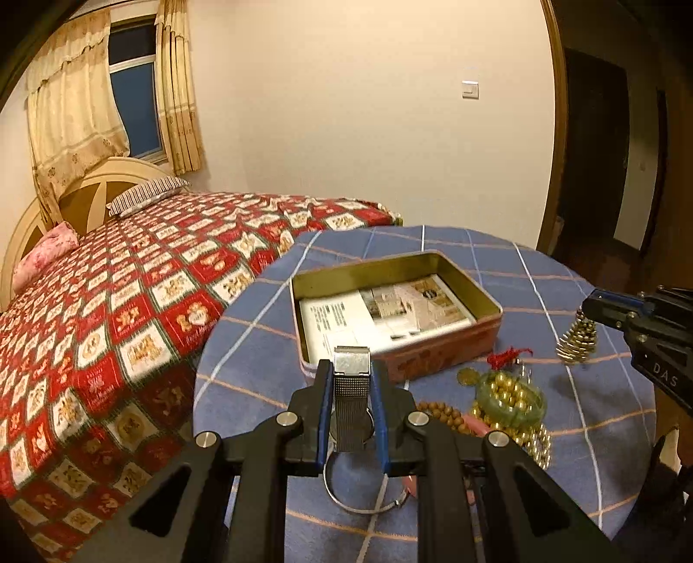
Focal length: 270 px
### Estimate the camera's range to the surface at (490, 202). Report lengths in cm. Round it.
120 cm.

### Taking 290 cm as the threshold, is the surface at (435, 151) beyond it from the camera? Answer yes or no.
No.

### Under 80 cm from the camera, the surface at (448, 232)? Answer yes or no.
Yes.

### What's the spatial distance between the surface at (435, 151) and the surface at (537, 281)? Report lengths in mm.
1176 mm.

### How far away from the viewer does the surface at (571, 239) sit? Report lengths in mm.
1386 mm.

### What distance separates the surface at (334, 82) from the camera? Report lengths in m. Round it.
1.27 m.

